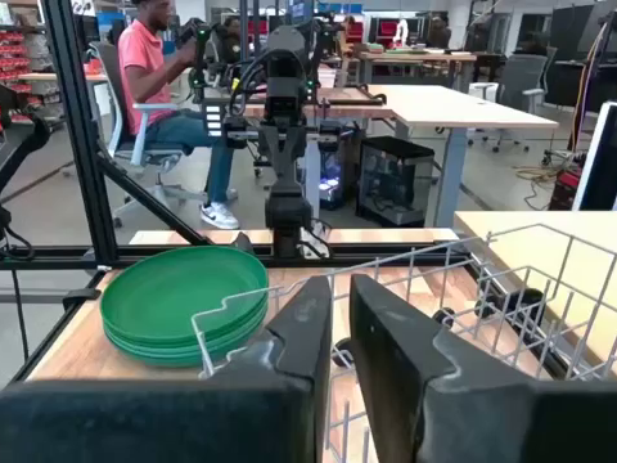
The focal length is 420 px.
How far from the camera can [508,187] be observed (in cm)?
374.2

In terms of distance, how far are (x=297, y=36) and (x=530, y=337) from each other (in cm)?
58.4

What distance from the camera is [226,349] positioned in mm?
572

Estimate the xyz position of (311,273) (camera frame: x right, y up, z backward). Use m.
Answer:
(0.006, -0.082, -0.827)

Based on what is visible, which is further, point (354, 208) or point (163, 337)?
point (354, 208)

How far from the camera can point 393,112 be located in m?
2.25

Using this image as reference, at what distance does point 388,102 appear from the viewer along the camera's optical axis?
8.254 ft

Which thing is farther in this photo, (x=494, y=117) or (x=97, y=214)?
(x=494, y=117)

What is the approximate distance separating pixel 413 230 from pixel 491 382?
990 mm

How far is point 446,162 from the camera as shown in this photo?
2.45 meters

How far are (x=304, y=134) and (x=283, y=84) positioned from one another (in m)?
0.08

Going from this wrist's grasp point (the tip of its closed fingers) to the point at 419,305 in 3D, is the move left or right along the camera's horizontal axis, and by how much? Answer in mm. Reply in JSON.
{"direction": "right", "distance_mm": 185}

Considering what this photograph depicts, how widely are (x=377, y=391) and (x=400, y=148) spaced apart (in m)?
2.95

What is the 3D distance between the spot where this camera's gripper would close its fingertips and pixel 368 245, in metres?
0.81

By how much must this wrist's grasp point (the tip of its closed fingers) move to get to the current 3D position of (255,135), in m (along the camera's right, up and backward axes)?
(-0.092, 0.168, -0.546)

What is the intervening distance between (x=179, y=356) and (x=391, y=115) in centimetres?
198.3

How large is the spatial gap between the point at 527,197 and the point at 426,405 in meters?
3.89

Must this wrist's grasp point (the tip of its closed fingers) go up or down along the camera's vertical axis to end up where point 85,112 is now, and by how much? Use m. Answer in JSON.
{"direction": "up", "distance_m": 0.224}

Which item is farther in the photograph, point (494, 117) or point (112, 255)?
point (494, 117)

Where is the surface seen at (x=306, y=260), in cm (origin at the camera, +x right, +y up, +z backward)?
(-0.4, -5.8, -84.1)

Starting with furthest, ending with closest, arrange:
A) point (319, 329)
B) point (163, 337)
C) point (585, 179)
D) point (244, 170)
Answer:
point (244, 170) > point (585, 179) > point (163, 337) > point (319, 329)

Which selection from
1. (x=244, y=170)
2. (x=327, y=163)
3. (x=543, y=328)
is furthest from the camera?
(x=244, y=170)

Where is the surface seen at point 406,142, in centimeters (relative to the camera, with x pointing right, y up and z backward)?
(70.7, 64.5, -304.6)

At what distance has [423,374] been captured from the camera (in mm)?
64

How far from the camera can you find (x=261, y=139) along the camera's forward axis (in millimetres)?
639

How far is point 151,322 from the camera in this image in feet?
2.05

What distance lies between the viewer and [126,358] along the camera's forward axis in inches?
23.17
